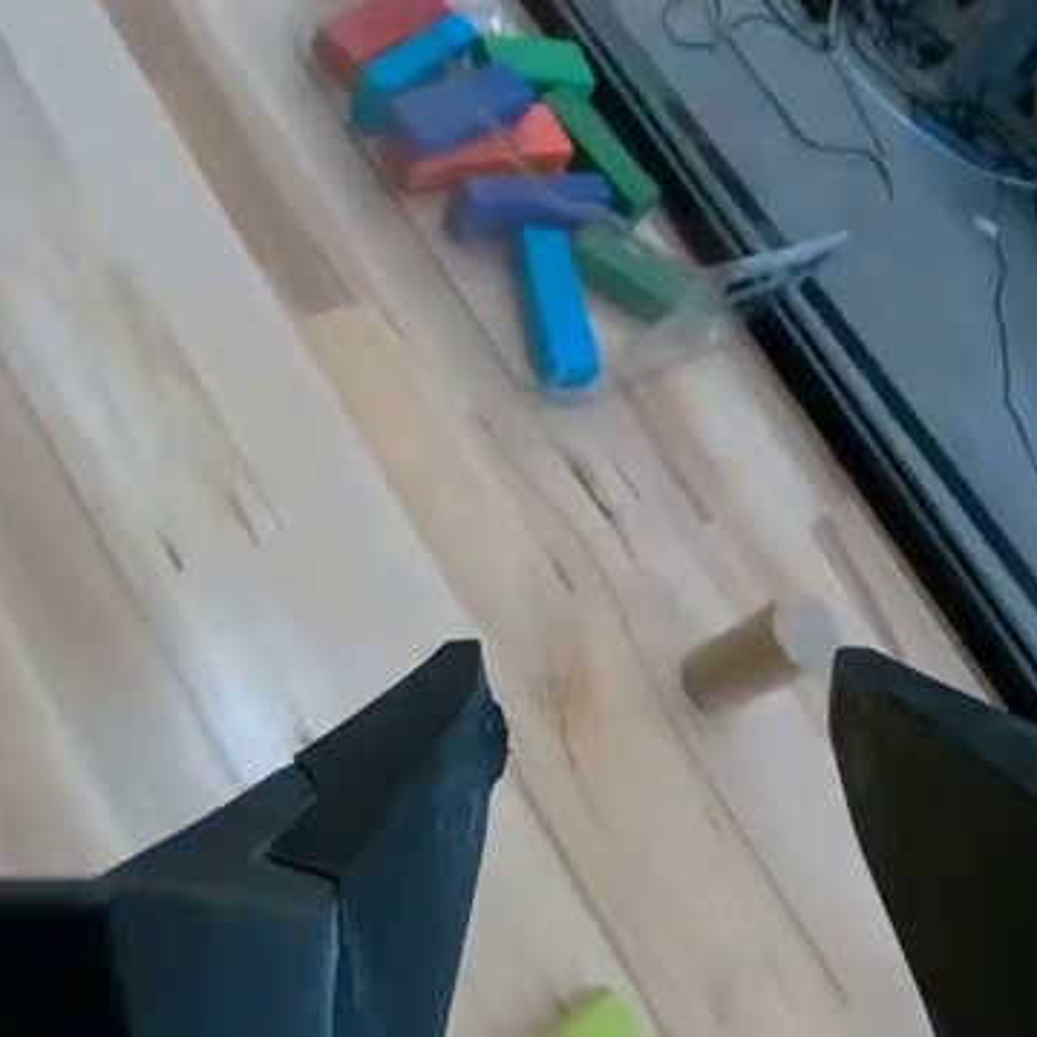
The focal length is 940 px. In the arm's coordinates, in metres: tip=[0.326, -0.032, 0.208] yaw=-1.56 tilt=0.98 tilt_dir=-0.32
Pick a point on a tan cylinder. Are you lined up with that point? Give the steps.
Tan cylinder: at (779, 646)
Spot straight below the gripper: (305, 917)
Error right in the image ≈ 0.141 m
Error up in the image ≈ 0.092 m
Image right, in the arm's axes = (cos(yaw), sin(yaw)) = (cos(-1.56), sin(-1.56)) = (0.011, -1.000)
Image up, in the arm's axes = (-sin(yaw), cos(yaw)) = (1.000, 0.011)
Move = error right × image right + error up × image up = 0.141 × (0.011, -1.000) + 0.092 × (1.000, 0.011) = (0.094, -0.140) m
New position = tip + move = (0.326, -0.032) + (0.094, -0.140) = (0.420, -0.172) m
Distance to move = √(0.094² + (-0.140)²) = 0.169 m
Lined up (within 0.02 m)? 0.169 ≥ 0.02, so no
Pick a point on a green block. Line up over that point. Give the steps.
Green block: at (606, 156)
Spot straight below the gripper: (305, 917)
Error right in the image ≈ 0.088 m
Error up in the image ≈ 0.361 m
Image right, in the arm's axes = (cos(yaw), sin(yaw)) = (cos(-1.56), sin(-1.56)) = (0.011, -1.000)
Image up, in the arm's axes = (-sin(yaw), cos(yaw)) = (1.000, 0.011)
Move = error right × image right + error up × image up = 0.088 × (0.011, -1.000) + 0.361 × (1.000, 0.011) = (0.362, -0.084) m
New position = tip + move = (0.326, -0.032) + (0.362, -0.084) = (0.688, -0.116) m
Distance to move = √(0.362² + (-0.084)²) = 0.372 m
Lined up before moving (within 0.02 m)? 0.372 ≥ 0.02, so no
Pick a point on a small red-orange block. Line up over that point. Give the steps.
Small red-orange block: at (528, 148)
Spot straight below the gripper: (305, 917)
Error right in the image ≈ 0.044 m
Error up in the image ≈ 0.335 m
Image right, in the arm's axes = (cos(yaw), sin(yaw)) = (cos(-1.56), sin(-1.56)) = (0.011, -1.000)
Image up, in the arm's axes = (-sin(yaw), cos(yaw)) = (1.000, 0.011)
Move = error right × image right + error up × image up = 0.044 × (0.011, -1.000) + 0.335 × (1.000, 0.011) = (0.335, -0.040) m
New position = tip + move = (0.326, -0.032) + (0.335, -0.040) = (0.661, -0.072) m
Distance to move = √(0.335² + (-0.040)²) = 0.337 m
Lined up before moving (within 0.02 m)? 0.337 ≥ 0.02, so no
